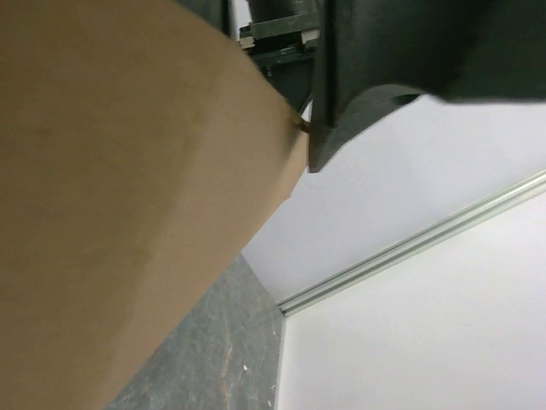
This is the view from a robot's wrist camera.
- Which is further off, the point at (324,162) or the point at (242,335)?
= point at (242,335)
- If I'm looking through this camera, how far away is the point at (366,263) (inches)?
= 28.9
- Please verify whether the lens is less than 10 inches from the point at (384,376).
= no
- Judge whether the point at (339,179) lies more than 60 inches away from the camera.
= no
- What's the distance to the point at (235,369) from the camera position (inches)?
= 18.0
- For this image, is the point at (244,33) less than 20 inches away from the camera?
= yes
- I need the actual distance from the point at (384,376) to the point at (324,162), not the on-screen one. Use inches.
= 17.9
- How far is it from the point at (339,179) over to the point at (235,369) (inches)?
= 16.7
